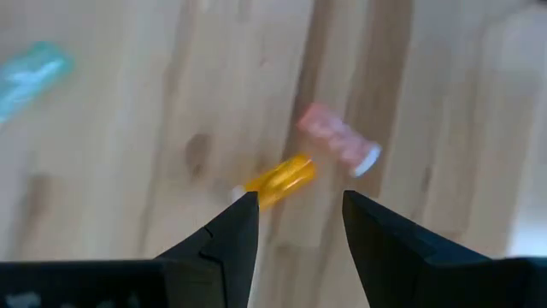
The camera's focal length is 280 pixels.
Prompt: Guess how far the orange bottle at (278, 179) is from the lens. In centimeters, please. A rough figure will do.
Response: 21 cm

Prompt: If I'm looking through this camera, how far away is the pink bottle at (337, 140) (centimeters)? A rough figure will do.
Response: 22 cm

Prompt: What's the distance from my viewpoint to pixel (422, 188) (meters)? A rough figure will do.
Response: 0.24 m

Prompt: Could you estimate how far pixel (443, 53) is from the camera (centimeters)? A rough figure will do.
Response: 24 cm

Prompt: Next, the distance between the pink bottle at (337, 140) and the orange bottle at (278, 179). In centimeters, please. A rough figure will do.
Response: 6 cm

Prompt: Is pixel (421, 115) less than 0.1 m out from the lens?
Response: no

